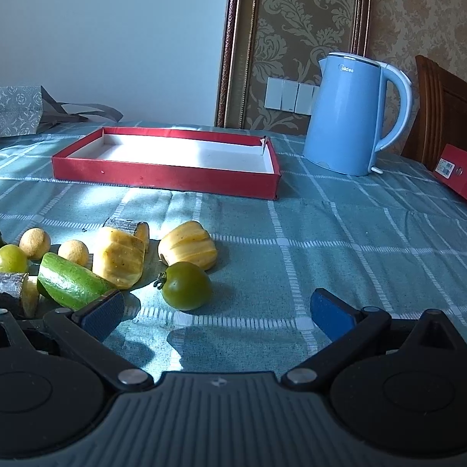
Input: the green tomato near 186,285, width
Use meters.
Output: 0.035 meters
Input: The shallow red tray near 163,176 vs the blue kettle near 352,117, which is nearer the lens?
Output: the shallow red tray
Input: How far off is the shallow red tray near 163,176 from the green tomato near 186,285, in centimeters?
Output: 19.8 centimeters
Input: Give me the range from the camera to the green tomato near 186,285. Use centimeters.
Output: 19.0 centimeters
